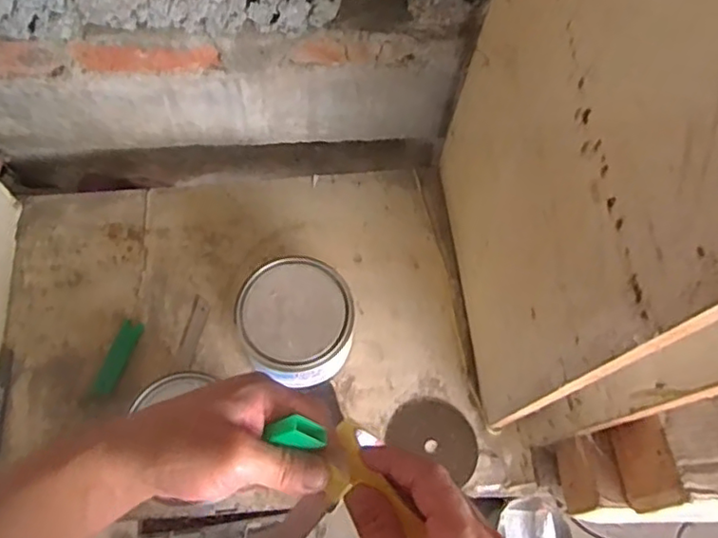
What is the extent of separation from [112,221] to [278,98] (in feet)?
0.92

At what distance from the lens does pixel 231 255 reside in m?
0.80

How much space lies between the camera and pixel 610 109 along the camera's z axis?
38.9cm

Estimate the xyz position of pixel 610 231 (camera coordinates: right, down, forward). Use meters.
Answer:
(0.154, -0.024, 0.395)

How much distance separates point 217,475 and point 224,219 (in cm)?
54.8

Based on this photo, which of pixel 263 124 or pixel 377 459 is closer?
pixel 377 459

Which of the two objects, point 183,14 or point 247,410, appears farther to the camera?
point 183,14

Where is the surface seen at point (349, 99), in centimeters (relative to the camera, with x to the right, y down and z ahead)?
(-1.3, -21.8, 78.2)

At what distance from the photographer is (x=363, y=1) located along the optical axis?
0.66 meters

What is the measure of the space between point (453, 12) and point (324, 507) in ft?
1.73

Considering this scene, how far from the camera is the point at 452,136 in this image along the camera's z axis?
772 millimetres

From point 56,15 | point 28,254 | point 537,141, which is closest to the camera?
point 537,141

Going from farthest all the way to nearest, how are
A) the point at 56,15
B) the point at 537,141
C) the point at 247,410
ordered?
1. the point at 56,15
2. the point at 537,141
3. the point at 247,410

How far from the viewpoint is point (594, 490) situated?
0.61 meters

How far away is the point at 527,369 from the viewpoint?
58.2 centimetres

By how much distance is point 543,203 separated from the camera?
1.647 feet

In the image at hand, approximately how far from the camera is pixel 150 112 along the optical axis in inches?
30.07

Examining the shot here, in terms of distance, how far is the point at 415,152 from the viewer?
0.93 m

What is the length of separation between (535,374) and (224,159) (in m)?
0.59

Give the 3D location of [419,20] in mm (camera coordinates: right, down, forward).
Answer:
(63, -270, 666)

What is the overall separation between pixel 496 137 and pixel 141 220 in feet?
1.56

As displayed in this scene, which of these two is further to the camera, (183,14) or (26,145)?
(26,145)

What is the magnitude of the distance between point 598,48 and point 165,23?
446 mm
